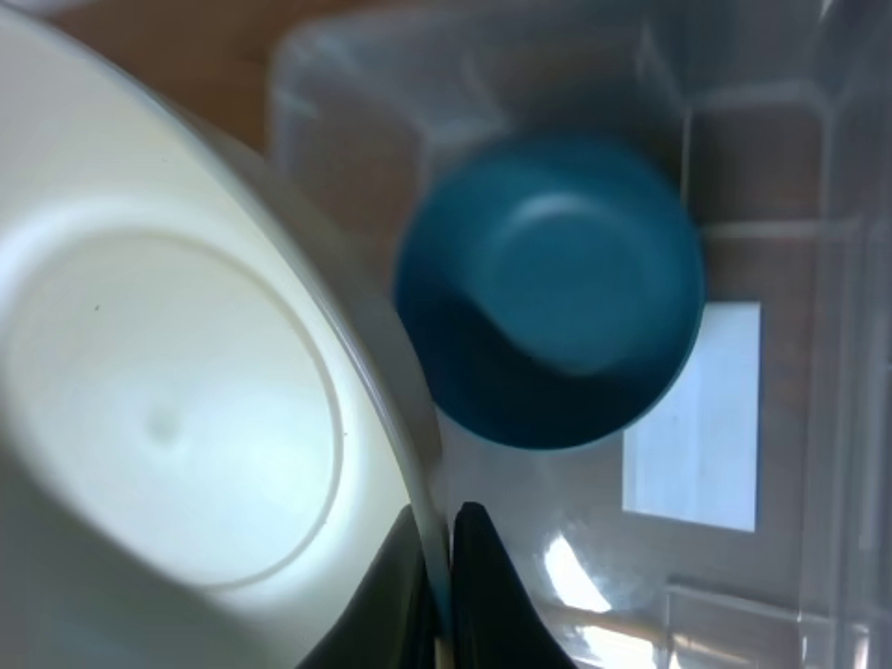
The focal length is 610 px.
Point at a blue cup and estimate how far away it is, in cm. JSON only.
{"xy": [550, 294], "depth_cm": 35.4}
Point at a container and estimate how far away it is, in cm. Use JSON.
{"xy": [766, 93], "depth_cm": 31.3}
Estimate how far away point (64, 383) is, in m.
0.149
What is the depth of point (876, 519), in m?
0.299
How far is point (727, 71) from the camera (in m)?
0.322
